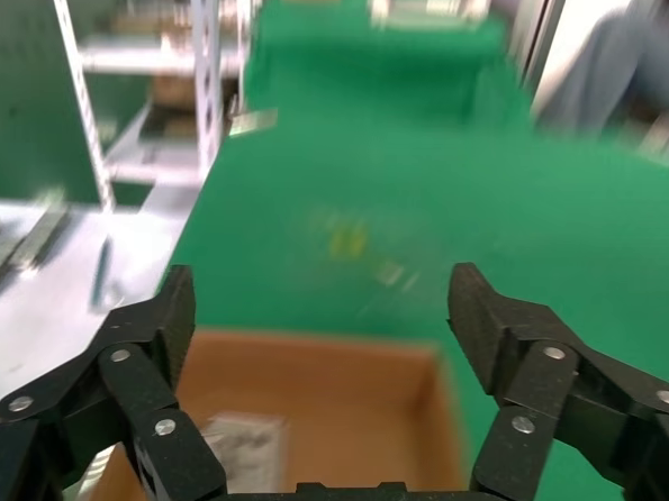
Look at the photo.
**Find out if pixel (283, 254) is farther than 0.3 m from the camera
(yes/no)**
Yes

**Find out if pixel (570, 473) is farther than 0.2 m from the camera
(yes/no)**
Yes

**Find out if pixel (117, 183) is farther than 1 m from the camera
(yes/no)**
Yes

**Find out if pixel (540, 118) is farther than 3 m from the camera
(yes/no)**
No

**Find out if pixel (63, 402) is farther than 0.2 m from the camera
(yes/no)**
No

**Find out if pixel (648, 366) is farther than 0.2 m from the camera
(yes/no)**
Yes

**How far back from the lens is pixel (463, 39), in m?**
1.132

